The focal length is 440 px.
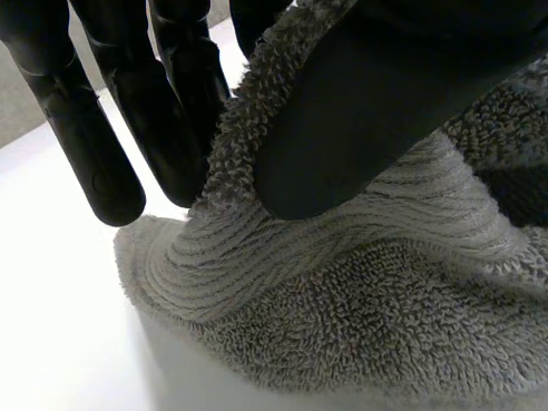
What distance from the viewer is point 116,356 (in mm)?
240

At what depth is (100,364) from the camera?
239mm

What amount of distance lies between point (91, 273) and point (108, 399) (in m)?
0.119

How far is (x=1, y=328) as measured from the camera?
0.979 ft

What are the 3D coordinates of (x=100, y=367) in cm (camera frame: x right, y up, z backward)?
(-9.7, -9.1, -23.7)

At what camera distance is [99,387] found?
0.227m

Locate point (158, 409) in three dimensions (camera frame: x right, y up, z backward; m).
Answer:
(-0.055, -0.098, -0.204)

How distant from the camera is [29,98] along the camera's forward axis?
2.209 feet

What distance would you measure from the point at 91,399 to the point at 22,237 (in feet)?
0.792

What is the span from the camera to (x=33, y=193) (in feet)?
1.567

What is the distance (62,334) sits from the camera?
0.271 m

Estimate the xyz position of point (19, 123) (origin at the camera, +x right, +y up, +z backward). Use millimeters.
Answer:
(-413, 134, -681)

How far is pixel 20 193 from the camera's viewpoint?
493 millimetres

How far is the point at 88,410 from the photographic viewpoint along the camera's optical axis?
0.218 metres
